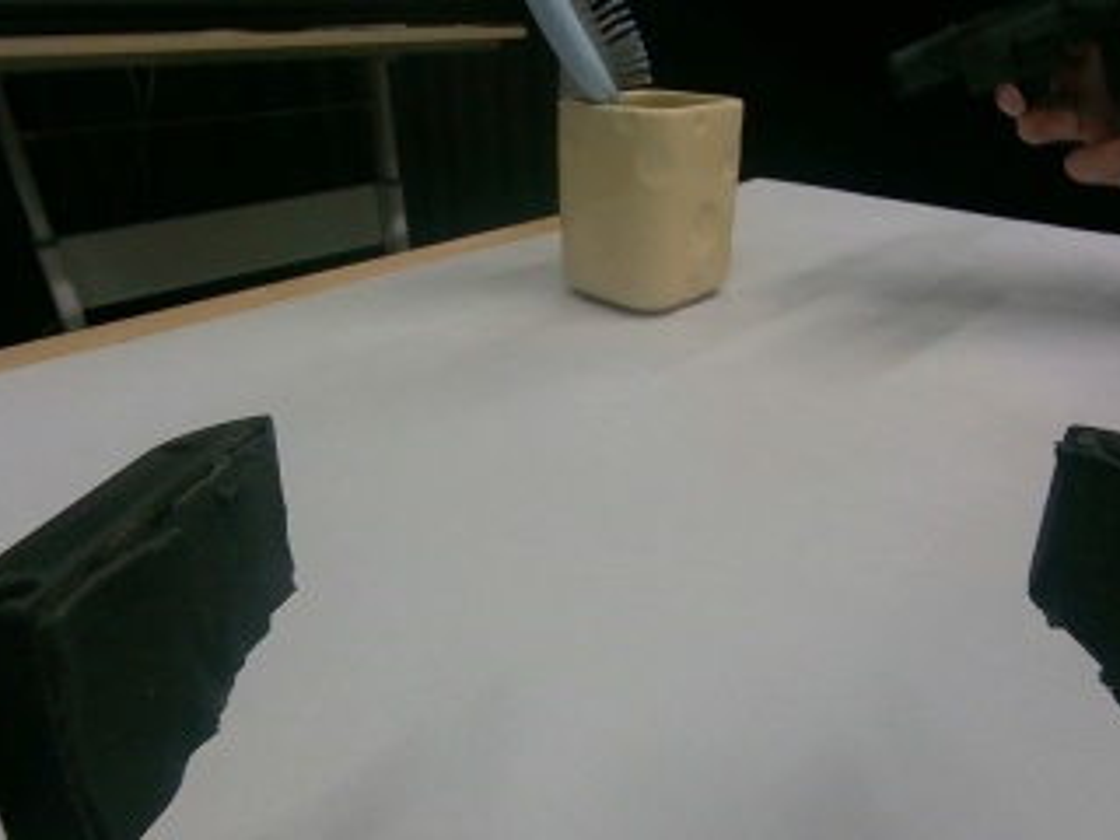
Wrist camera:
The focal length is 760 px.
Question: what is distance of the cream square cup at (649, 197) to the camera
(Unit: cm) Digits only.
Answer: 40

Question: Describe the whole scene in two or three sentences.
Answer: A cream, square-sided cup with a light blue brush in it stands on a white tabletop. Two dark gripper jaws reach in from the left and right edges, and part of a hand with a dark object shows at the upper right. The background is mostly dark, with a table or shelf on metal legs at the upper left.

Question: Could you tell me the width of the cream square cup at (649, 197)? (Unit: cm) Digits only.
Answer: 10

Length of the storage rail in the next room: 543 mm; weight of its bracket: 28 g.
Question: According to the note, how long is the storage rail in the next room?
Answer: 543 mm

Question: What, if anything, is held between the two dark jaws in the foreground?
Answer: The jaws are open and hold nothing.

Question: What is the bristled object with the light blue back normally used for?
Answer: Brushing hair

